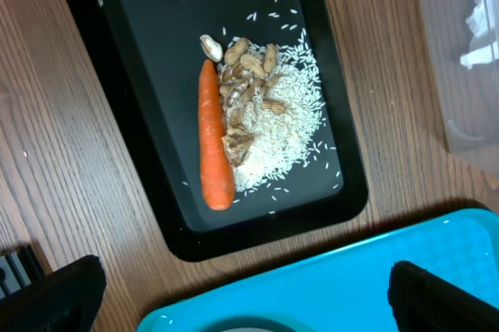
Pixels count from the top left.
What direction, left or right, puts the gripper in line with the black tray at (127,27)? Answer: left
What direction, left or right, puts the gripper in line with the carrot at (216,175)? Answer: left
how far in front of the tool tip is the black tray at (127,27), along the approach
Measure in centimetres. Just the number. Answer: 22.3
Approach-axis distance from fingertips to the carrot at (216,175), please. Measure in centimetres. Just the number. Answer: 16.6
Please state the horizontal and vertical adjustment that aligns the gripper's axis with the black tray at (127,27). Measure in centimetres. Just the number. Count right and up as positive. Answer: [-10.8, 6.7]
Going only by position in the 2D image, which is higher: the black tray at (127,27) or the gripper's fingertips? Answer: the black tray at (127,27)
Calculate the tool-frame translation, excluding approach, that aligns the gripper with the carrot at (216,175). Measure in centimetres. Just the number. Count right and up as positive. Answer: [-2.8, -5.3]
